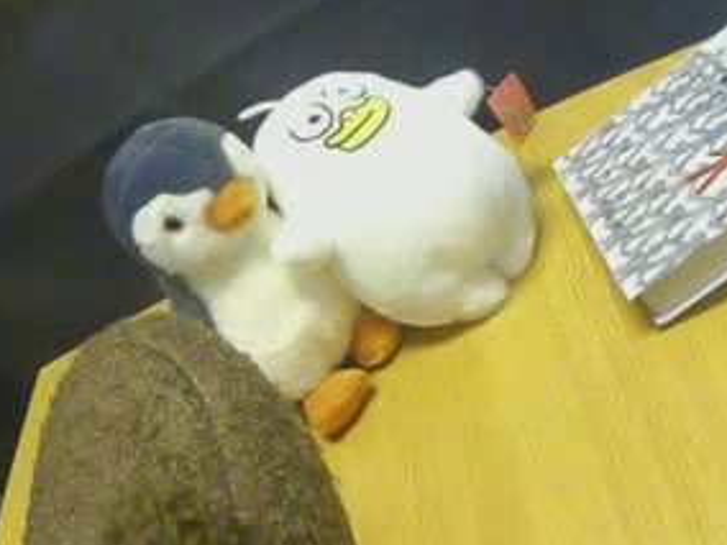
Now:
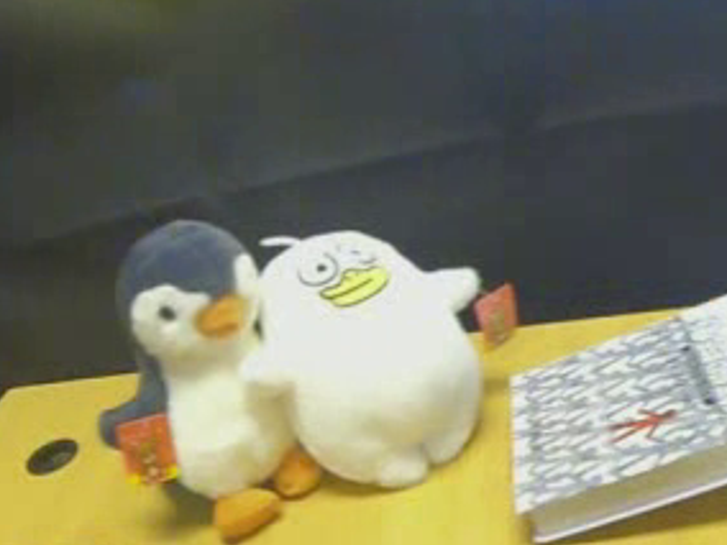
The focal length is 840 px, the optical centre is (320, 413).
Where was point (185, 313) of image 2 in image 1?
[191, 216]
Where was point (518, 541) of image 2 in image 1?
[638, 329]
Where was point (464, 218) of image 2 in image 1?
[432, 30]
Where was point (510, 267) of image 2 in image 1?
[502, 59]
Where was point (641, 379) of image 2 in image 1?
[693, 123]
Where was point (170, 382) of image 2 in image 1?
[204, 294]
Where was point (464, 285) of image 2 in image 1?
[467, 87]
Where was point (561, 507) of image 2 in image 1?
[673, 278]
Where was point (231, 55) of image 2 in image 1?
out of view
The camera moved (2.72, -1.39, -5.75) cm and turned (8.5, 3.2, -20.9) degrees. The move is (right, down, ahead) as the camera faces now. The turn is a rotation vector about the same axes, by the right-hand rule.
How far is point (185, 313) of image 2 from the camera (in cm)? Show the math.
Same point in image 1: (191, 216)
Lens distortion: too large to triangulate
Estimated depth: about 54.0 cm
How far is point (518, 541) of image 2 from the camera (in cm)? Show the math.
Same point in image 1: (638, 329)
Lens distortion: too large to triangulate
Estimated depth: about 50.8 cm
